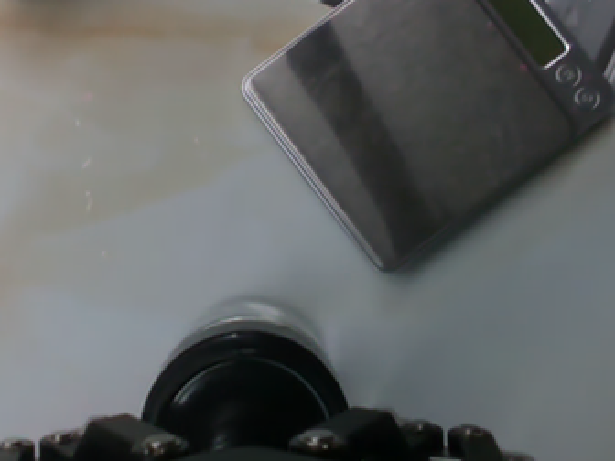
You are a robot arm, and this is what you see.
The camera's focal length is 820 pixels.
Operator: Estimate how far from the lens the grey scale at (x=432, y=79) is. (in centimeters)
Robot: 35.1 centimeters
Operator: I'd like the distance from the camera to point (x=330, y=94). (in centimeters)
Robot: 34.9 centimeters
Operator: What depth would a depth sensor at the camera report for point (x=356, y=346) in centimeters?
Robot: 36.4 centimeters
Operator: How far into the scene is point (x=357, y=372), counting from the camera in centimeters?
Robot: 36.4 centimeters
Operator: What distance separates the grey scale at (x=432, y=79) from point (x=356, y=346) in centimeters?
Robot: 11.9 centimeters
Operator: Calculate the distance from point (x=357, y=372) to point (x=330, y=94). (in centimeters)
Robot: 12.1 centimeters
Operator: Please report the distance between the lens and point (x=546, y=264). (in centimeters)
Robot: 36.8 centimeters
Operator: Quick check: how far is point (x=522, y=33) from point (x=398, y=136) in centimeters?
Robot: 6.9 centimeters
